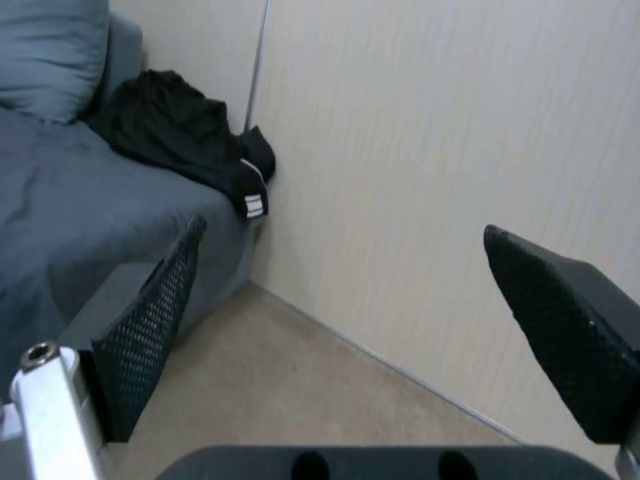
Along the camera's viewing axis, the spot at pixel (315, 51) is 98.0cm out.
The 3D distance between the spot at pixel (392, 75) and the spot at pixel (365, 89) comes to 8.1cm.
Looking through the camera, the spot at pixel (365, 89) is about 93.8cm away.
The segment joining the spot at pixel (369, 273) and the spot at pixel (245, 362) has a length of 40.9cm.
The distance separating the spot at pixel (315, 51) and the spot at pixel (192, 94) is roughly 41.4cm.
